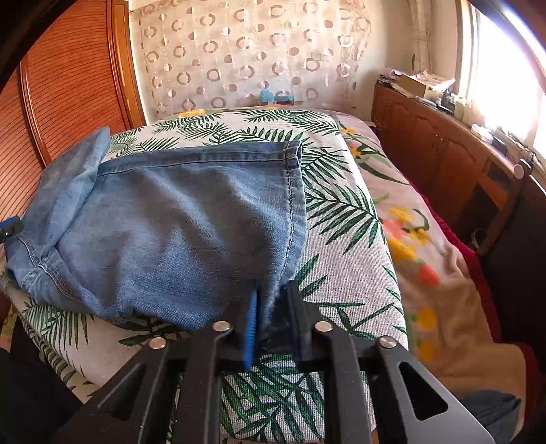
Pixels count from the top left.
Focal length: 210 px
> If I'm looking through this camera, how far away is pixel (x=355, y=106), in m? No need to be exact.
1.65
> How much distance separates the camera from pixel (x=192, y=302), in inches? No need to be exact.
5
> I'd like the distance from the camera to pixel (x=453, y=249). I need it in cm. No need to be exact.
40
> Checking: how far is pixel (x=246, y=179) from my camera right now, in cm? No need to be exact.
20
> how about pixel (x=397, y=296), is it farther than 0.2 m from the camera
No.
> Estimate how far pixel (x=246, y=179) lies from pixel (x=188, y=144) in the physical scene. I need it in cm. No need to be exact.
17
